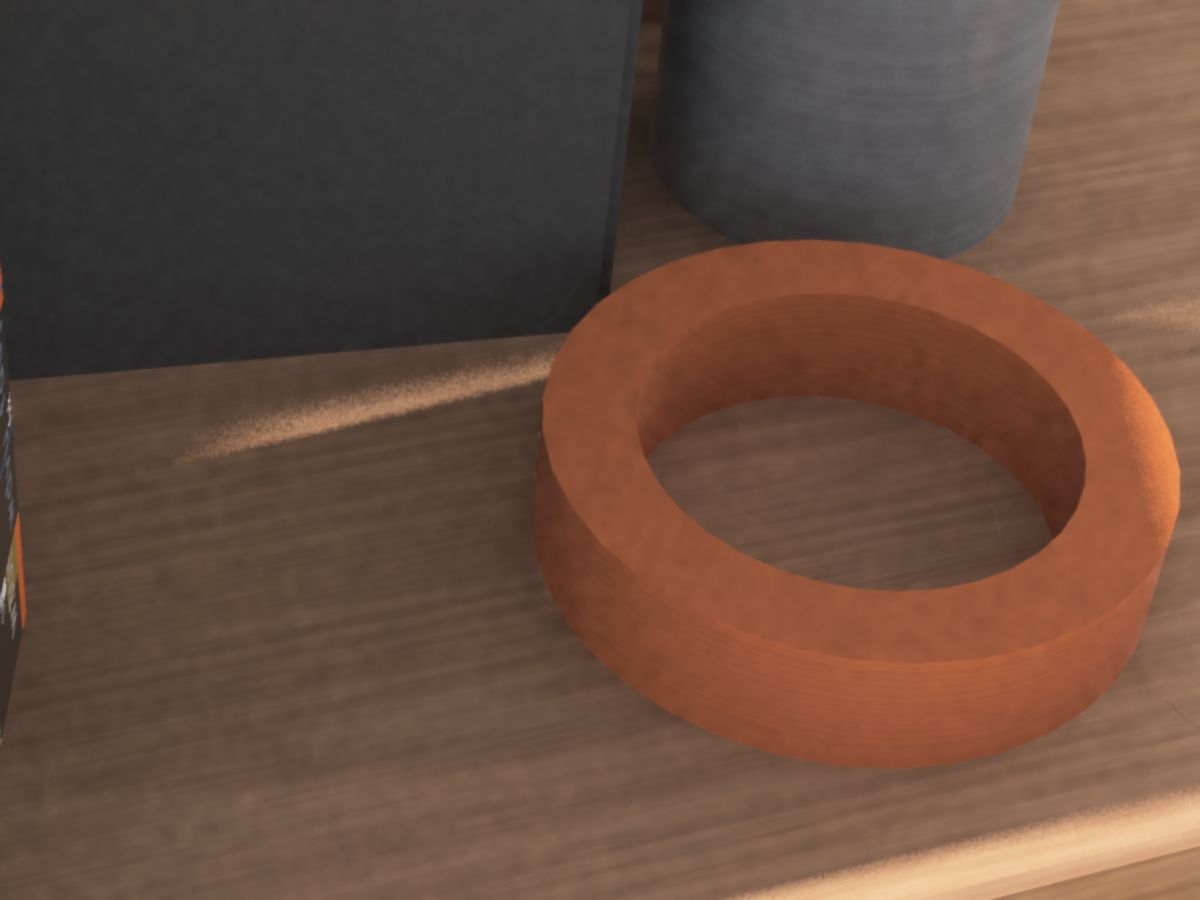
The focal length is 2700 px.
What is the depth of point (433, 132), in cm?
46.8
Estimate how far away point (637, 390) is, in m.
0.457
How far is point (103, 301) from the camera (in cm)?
47.5
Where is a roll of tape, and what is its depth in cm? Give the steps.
Position in the image: (827, 640)
Opposite edges: (542, 411), (1152, 594)
Size in pixels = √((1152 - 542)² + (594 - 411)²) = 637 px
Actual size ≈ 10.4 cm
Depth = focal length · actual size / size in pixels = 2700 · 10.4 / 637 = 44.1 cm
